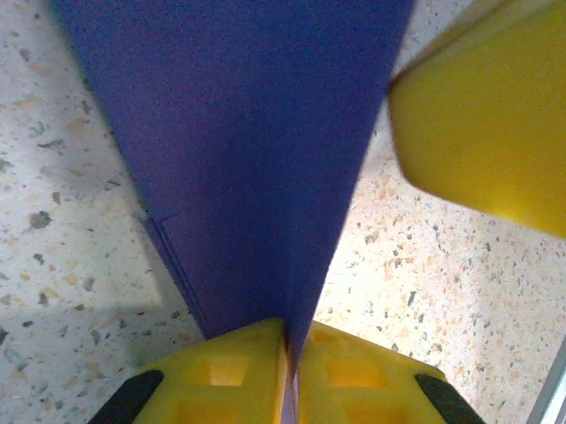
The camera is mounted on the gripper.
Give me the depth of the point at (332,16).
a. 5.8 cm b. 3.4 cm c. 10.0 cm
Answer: c.
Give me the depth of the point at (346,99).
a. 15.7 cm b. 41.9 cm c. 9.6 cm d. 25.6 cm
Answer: c.
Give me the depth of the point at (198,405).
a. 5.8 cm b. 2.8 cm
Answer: a.
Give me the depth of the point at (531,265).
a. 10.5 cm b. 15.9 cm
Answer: b.
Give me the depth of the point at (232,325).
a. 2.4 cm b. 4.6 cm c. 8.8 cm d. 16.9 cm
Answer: c.
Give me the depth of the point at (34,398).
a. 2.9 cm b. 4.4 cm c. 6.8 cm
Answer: c.
